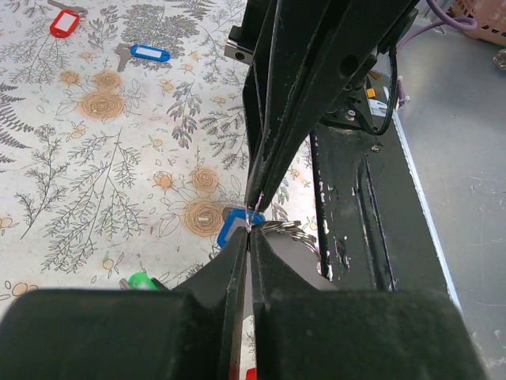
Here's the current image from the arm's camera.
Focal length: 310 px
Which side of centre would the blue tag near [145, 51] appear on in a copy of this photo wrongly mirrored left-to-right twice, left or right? left
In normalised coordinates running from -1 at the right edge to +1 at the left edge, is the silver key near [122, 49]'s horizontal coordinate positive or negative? positive
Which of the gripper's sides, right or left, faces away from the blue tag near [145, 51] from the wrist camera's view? right
